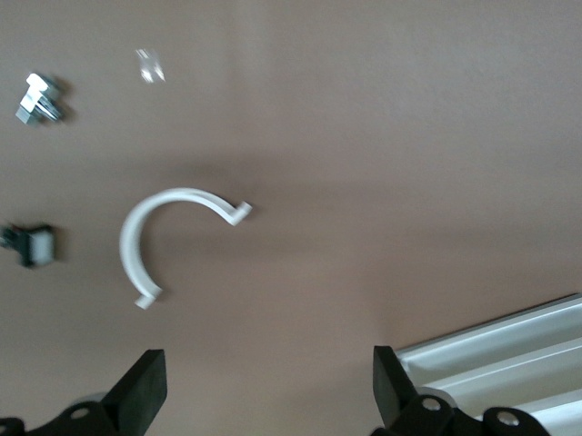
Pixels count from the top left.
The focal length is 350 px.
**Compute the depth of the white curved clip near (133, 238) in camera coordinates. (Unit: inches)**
Approximately 17.3 inches.

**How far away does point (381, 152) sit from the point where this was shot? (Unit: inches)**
I'd say 16.1 inches.

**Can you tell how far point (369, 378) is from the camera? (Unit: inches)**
Looks like 19.7 inches.

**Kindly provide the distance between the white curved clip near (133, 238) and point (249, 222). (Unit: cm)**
That's roughly 14.8 centimetres.

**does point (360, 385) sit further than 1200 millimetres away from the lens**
No

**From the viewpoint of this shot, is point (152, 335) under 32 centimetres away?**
No

